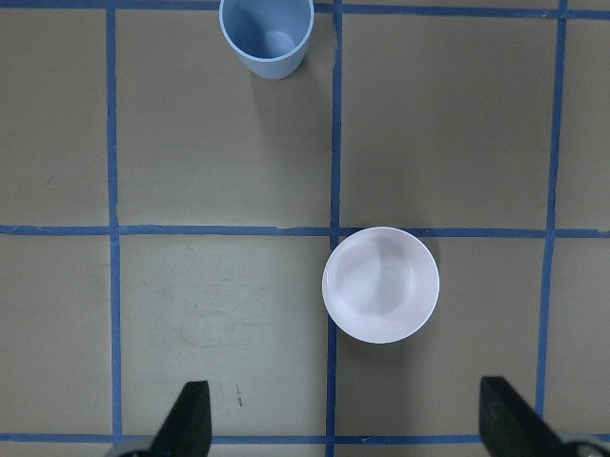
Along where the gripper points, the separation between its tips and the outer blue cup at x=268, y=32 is 33 cm.
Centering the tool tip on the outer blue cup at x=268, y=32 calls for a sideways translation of 5 cm left.
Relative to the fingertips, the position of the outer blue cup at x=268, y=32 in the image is higher.
